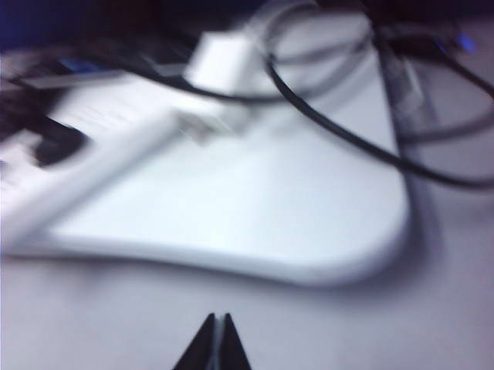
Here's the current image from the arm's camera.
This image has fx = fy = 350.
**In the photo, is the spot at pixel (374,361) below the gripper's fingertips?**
Yes

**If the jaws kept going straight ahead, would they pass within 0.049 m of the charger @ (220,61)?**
Yes

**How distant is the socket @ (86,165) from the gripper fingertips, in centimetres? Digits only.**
17.5

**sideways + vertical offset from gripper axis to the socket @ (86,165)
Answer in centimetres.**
left: 10.2; down: 2.9

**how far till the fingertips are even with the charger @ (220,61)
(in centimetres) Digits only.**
20.6

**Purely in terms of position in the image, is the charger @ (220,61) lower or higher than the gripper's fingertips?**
Higher

